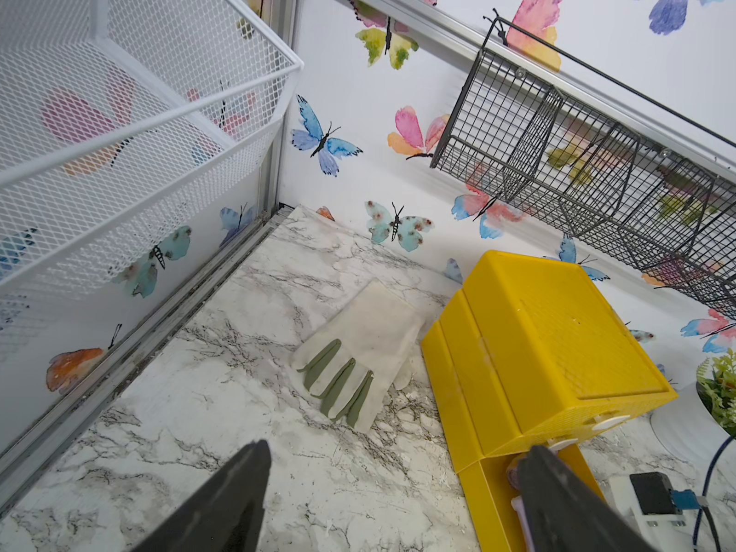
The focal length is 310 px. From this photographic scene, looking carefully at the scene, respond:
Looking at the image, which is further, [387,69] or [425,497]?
[387,69]

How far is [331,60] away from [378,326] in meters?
0.426

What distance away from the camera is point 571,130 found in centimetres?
46.5

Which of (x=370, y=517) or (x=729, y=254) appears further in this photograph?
(x=729, y=254)

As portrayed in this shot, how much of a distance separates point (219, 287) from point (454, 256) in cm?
46.4

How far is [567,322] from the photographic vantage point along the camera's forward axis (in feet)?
1.149

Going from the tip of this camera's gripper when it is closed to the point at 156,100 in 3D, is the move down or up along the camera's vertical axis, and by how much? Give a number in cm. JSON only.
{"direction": "up", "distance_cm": 24.2}

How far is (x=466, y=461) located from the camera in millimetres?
393

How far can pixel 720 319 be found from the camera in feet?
1.885

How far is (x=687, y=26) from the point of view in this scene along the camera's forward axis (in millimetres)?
366

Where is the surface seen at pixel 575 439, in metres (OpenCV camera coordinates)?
(0.264, 0.194, 0.369)

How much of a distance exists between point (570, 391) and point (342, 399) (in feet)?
0.931

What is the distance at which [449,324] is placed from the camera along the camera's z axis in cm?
46.5

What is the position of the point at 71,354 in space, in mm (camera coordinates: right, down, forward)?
(-356, 90, 401)

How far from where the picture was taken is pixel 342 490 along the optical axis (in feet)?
1.234

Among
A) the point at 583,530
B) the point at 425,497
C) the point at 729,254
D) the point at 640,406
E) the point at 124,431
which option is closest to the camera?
the point at 583,530

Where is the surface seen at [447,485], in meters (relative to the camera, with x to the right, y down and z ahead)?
(0.110, 0.269, 0.411)

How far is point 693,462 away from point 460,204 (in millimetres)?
643

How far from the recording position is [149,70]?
360 mm

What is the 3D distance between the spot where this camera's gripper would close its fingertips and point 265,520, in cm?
33.7

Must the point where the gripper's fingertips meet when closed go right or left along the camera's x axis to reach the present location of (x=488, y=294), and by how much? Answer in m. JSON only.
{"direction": "right", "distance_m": 0.149}

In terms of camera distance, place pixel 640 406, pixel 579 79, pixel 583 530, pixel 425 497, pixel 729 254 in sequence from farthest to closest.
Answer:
pixel 729 254 → pixel 579 79 → pixel 425 497 → pixel 640 406 → pixel 583 530

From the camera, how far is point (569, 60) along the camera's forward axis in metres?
0.418

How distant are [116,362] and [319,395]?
0.268 m

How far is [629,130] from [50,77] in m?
0.658

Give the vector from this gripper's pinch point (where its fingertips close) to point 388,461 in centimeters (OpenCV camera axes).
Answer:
(2.1, 18.2, 31.7)

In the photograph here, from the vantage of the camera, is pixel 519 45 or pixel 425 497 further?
pixel 519 45
